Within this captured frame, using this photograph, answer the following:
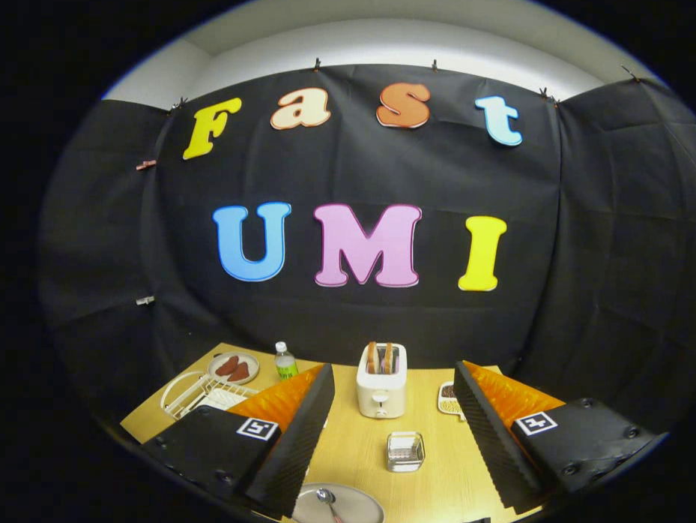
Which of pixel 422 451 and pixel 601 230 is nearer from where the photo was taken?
pixel 422 451

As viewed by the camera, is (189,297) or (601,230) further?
(189,297)

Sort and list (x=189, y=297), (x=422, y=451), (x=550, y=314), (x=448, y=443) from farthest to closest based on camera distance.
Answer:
(x=189, y=297)
(x=550, y=314)
(x=448, y=443)
(x=422, y=451)

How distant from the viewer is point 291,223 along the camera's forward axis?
32.03 inches

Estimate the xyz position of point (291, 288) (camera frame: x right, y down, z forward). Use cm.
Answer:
(-20.3, 10.6, 84.8)

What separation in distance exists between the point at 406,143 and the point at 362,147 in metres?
0.149

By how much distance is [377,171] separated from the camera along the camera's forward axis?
75.4 centimetres

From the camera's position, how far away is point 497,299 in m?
0.776

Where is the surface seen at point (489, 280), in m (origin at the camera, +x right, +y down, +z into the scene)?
(0.500, 0.075, 0.767)

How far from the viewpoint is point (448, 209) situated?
0.743 metres

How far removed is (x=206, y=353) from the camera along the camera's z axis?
95.8cm

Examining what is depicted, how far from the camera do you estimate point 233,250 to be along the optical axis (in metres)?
0.852

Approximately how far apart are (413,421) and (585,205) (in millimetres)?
1002

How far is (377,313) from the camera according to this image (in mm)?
828

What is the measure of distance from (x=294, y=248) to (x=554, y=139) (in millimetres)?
1129

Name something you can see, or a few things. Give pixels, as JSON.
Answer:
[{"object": "plate", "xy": [359, 506]}]

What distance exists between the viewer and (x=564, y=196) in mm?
641

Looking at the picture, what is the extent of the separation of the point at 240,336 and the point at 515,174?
129.7 centimetres
